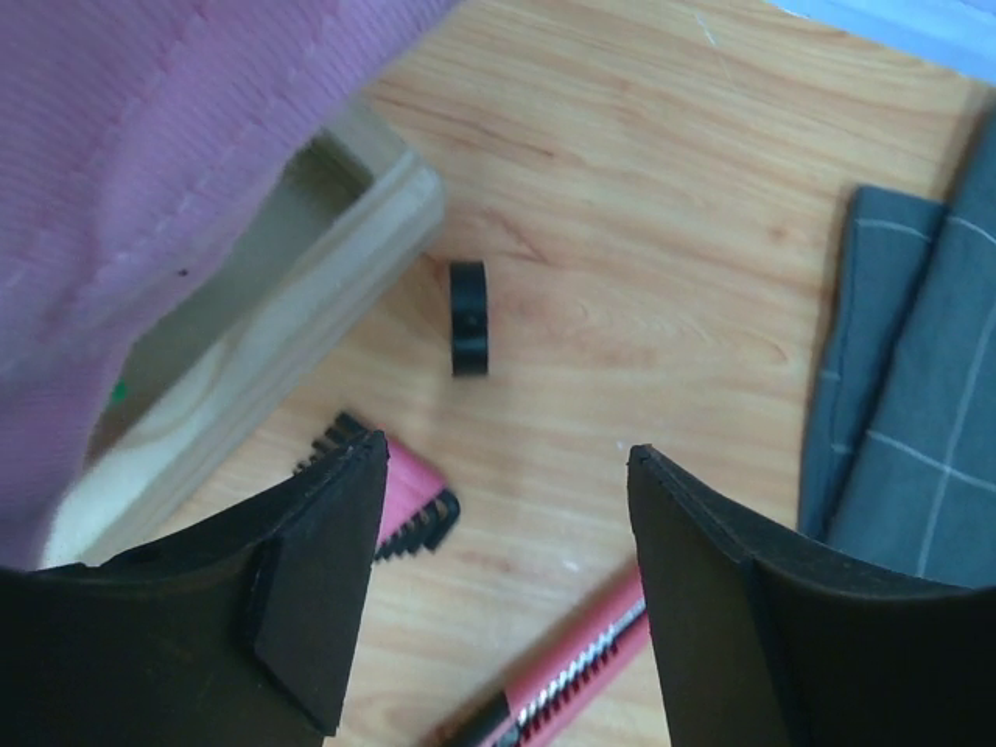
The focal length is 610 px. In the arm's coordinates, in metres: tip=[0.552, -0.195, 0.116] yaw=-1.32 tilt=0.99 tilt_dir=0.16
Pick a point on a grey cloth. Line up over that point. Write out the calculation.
Grey cloth: pixel (900, 434)
Where the gripper would land: (475, 450)
Gap right in the image: about 0.171 m
Gap up in the image: about 0.010 m
Image right, in the arm's axes = (cos(yaw), sin(yaw)) = (cos(-1.32), sin(-1.32)) = (0.248, -0.969)
Image up, in the arm's axes = (-sin(yaw), cos(yaw)) = (0.969, 0.248)
Move = gap right * image right + gap up * image up = 0.171 * (0.248, -0.969) + 0.010 * (0.969, 0.248) = (0.052, -0.163) m
New position = tip + move = (0.552, -0.195) + (0.052, -0.163) = (0.604, -0.358) m
Length of the move = sqrt(0.052^2 + (-0.163)^2) = 0.171 m
Already lined up (within 0.02 m)? 0.171 >= 0.02, so no
